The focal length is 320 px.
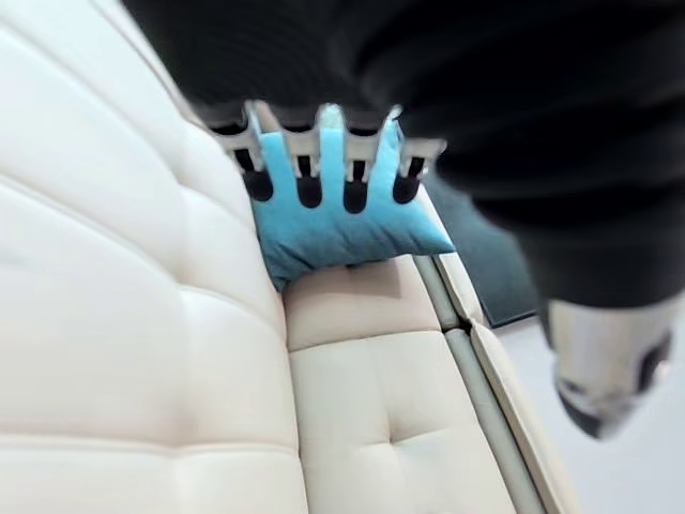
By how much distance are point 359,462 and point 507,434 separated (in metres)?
0.29

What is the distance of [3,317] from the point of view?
19.3cm

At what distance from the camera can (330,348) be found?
613mm

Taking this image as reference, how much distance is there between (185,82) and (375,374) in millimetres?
579

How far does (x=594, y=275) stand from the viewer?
75 millimetres

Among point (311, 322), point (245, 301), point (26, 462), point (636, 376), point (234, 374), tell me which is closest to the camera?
point (636, 376)

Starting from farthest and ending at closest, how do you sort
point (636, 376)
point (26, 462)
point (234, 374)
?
1. point (234, 374)
2. point (26, 462)
3. point (636, 376)

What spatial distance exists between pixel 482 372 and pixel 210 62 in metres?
0.72

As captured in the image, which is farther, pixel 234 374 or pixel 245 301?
pixel 245 301

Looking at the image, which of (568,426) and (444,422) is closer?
(444,422)

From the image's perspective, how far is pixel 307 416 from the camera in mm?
540

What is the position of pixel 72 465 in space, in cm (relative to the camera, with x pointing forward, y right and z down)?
(19.6, -17.0, 12.1)

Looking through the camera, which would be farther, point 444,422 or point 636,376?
point 444,422

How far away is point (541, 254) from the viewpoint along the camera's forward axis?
8.1cm

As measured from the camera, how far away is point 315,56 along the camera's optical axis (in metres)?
0.07

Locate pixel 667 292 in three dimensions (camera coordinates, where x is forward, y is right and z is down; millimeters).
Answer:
(72, 71, 6)

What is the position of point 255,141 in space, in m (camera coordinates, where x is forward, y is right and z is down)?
(0.141, -0.042, -0.055)

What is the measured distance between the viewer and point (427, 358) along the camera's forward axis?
2.101ft

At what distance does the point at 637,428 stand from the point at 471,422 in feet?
1.29

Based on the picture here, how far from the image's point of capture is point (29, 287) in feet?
0.70

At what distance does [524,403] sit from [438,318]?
0.22 m

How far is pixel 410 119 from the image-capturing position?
0.06m
